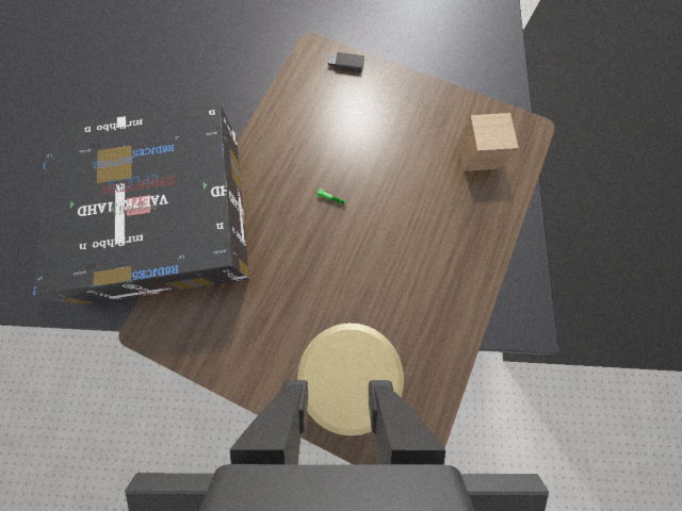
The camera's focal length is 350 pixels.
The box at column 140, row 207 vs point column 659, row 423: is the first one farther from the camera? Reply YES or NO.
NO
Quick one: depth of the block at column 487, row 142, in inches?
13.7 inches
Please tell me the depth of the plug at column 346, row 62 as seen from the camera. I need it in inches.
16.3 inches
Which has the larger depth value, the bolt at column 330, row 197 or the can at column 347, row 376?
the bolt
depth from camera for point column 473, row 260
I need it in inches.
14.1 inches
